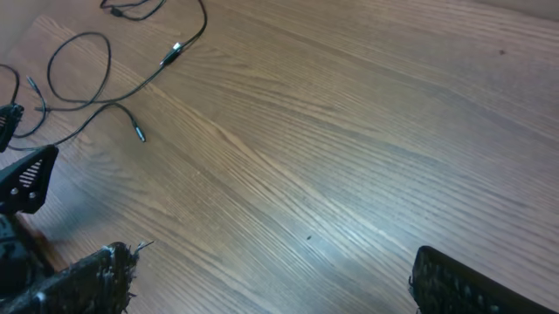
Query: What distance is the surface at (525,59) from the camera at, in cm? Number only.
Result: 38.7
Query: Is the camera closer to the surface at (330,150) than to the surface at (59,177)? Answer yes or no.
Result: Yes
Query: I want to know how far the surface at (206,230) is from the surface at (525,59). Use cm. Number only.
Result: 51.7
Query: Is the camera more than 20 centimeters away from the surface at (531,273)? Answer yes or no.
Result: Yes
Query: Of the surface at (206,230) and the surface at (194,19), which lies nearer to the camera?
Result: surface at (206,230)
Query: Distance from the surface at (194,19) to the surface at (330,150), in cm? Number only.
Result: 40.7
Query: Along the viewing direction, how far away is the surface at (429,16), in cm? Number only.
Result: 44.5
